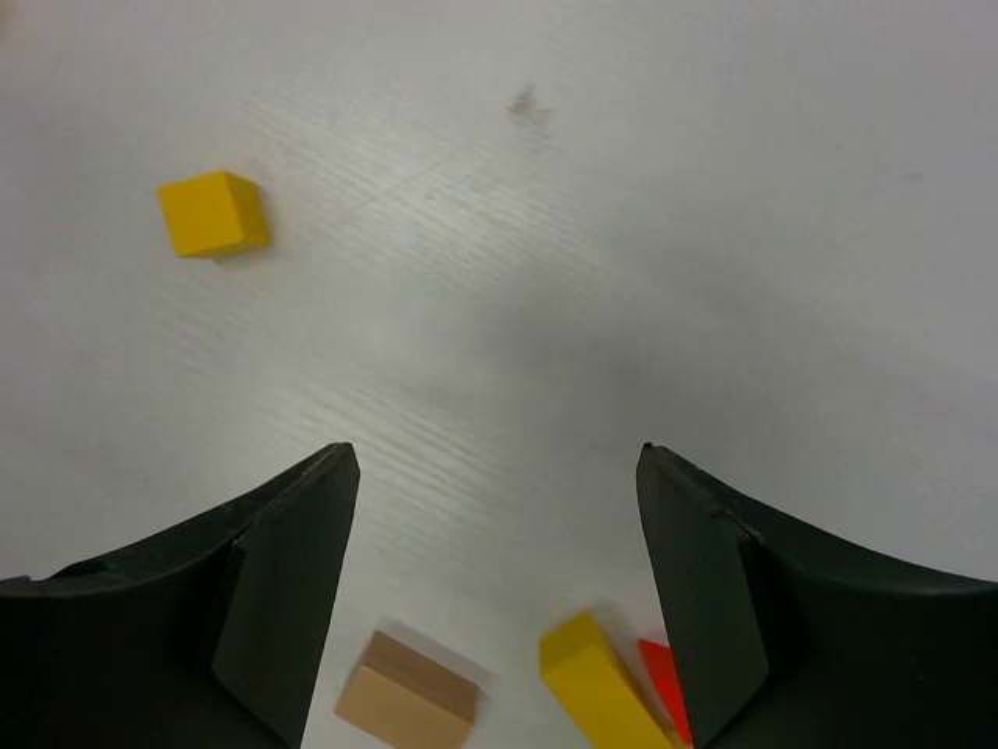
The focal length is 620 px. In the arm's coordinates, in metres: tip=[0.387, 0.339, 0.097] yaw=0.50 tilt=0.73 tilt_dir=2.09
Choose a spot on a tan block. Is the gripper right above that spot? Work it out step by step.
Tan block: at (399, 695)
Where the gripper would land: (503, 395)
Error right in the image ≈ -0.041 m
Error up in the image ≈ -0.113 m
Image right, in the arm's axes = (cos(yaw), sin(yaw)) = (cos(0.50), sin(0.50)) = (0.878, 0.479)
Image up, in the arm's axes = (-sin(yaw), cos(yaw)) = (-0.479, 0.878)
Move = error right × image right + error up × image up = -0.041 × (0.878, 0.479) + (-0.113) × (-0.479, 0.878) = (0.018, -0.119) m
Target = tip + move = (0.387, 0.339) + (0.018, -0.119) = (0.405, 0.220) m
Distance to move = √(0.018² + (-0.119)²) = 0.120 m
Lined up (within 0.02 m)? 0.120 ≥ 0.02, so no
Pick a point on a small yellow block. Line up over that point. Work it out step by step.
Small yellow block: at (212, 211)
Where the gripper would land: (503, 395)
Error right in the image ≈ -0.100 m
Error up in the image ≈ 0.069 m
Image right, in the arm's axes = (cos(yaw), sin(yaw)) = (cos(0.50), sin(0.50)) = (0.878, 0.479)
Image up, in the arm's axes = (-sin(yaw), cos(yaw)) = (-0.479, 0.878)
Move = error right × image right + error up × image up = -0.100 × (0.878, 0.479) + 0.069 × (-0.479, 0.878) = (-0.121, 0.013) m
Target = tip + move = (0.387, 0.339) + (-0.121, 0.013) = (0.266, 0.352) m
Distance to move = √((-0.121)² + 0.013²) = 0.122 m
Lined up before the move (within 0.02 m)? 0.122 ≥ 0.02, so no
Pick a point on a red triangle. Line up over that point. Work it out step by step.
Red triangle: at (663, 682)
Where the gripper would land: (503, 395)
Error right in the image ≈ 0.060 m
Error up in the image ≈ -0.109 m
Image right, in the arm's axes = (cos(yaw), sin(yaw)) = (cos(0.50), sin(0.50)) = (0.878, 0.479)
Image up, in the arm's axes = (-sin(yaw), cos(yaw)) = (-0.479, 0.878)
Move = error right × image right + error up × image up = 0.060 × (0.878, 0.479) + (-0.109) × (-0.479, 0.878) = (0.105, -0.067) m
Target = tip + move = (0.387, 0.339) + (0.105, -0.067) = (0.492, 0.272) m
Distance to move = √(0.105² + (-0.067)²) = 0.125 m
Lined up before the move (within 0.02 m)? 0.125 ≥ 0.02, so no
